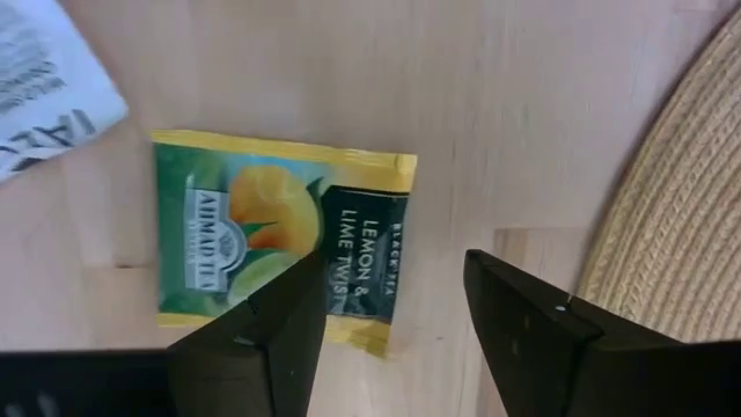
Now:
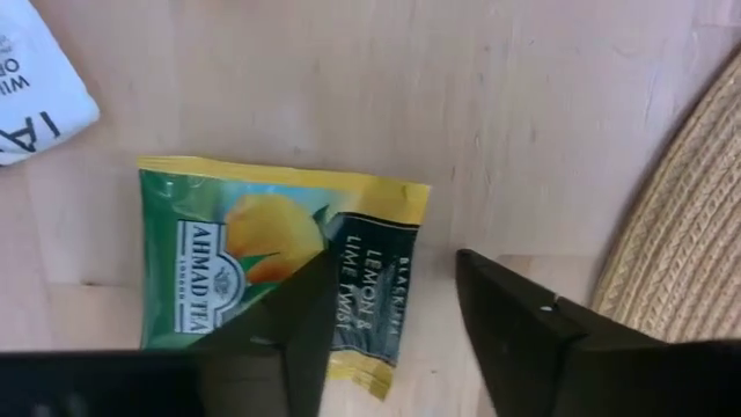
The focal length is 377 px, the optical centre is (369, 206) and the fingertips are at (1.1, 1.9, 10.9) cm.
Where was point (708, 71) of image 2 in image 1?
[688, 52]
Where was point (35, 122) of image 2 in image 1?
[71, 119]
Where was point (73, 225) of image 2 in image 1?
[105, 209]
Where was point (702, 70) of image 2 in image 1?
[683, 51]
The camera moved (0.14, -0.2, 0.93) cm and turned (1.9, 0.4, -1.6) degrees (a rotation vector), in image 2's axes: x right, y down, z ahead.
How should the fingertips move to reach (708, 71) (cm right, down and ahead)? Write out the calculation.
Same point in image 1: (688, 52)
Lens distortion: small
Without the rotation = (688, 52) rotated by (-1.9, -0.4, 1.6) degrees = (684, 76)
Shift in x = 684 − 708 = -24 px
Pixels from centre = 684 − 369 = 315 px
Depth = (focal length × move right − pixels from centre × move ahead) / shift = (377 × 0.14 − 315 × 0.93) / (-24) = (52.78 − 292.95) / (-24) = -240.17 / (-24) = 10.0 cm
Right of the camera = (x − centre x) × depth / focal length = (708 − 369) × 10.0 / 377 = 9.0 cm
Down from the camera = (y − centre y) × depth / focal length = (71 − 206) × 10.0 / 377 = -3.6 cm
Offset = (right, down, depth) − fingertips = (9.0, -3.6, 10.0) − (1.1, 1.9, 10.9) = (7.9, -5.5, -0.9) cm
Between the fingers? no
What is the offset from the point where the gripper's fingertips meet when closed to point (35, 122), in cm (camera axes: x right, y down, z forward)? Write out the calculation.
Same point in image 1: (71, 119)
Lens distortion: small
Without the rotation = (71, 119) rotated by (-1.9, -0.4, 1.6) degrees = (71, 123)
Shift in x = 71 − 35 = 36 px
Pixels from centre = 71 − 369 = -298 px
Depth = (focal length × move right − pixels from centre × move ahead) / shift = (377 × 0.14 − (-298) × 0.93) / 36 = (52.78 − (-277.14)) / 36 = 329.92 / 36 = 9.2 cm
Right of the camera = (x − centre x) × depth / focal length = (35 − 369) × 9.2 / 377 = -8.2 cm
Down from the camera = (y − centre y) × depth / focal length = (122 − 206) × 9.2 / 377 = -2.0 cm
Offset = (right, down, depth) − fingertips = (-8.2, -2.0, 9.2) − (1.1, 1.9, 10.9) = (-9.3, -3.9, -1.7) cm
Between the fingers? no
